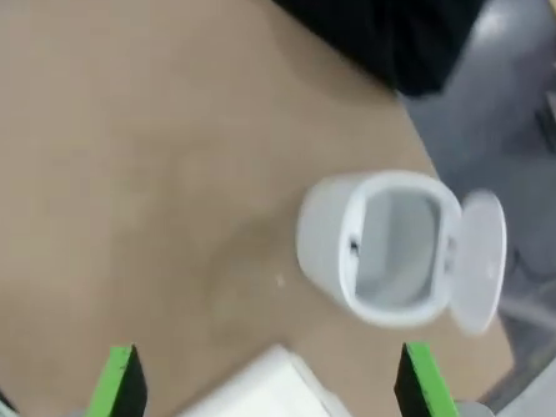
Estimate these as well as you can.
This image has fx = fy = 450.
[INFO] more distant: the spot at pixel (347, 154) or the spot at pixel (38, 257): the spot at pixel (347, 154)
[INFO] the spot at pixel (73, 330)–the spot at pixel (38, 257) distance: 8.8 cm
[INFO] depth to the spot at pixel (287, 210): 50.7 cm
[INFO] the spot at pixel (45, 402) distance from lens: 45.1 cm
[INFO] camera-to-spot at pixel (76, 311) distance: 45.8 cm
